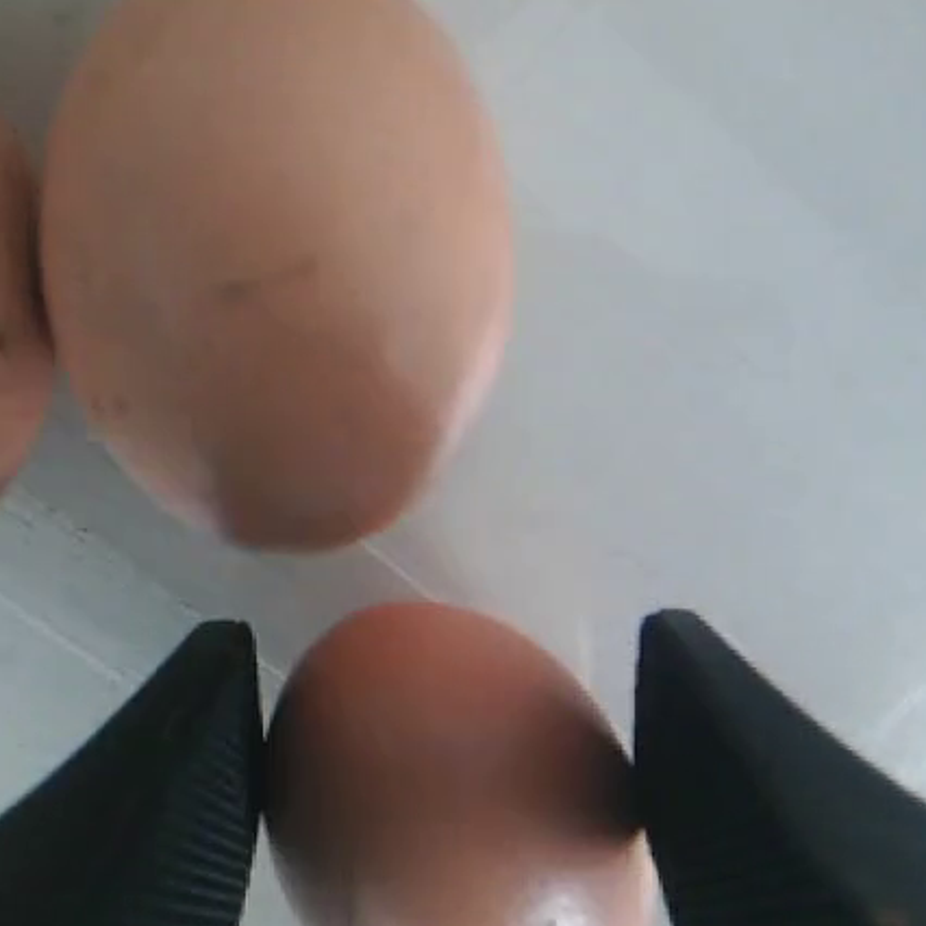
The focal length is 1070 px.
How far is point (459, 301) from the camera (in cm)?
9.1
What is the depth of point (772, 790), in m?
0.081
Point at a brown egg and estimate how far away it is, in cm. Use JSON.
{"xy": [277, 233], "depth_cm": 8.5}
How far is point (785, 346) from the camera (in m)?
0.138
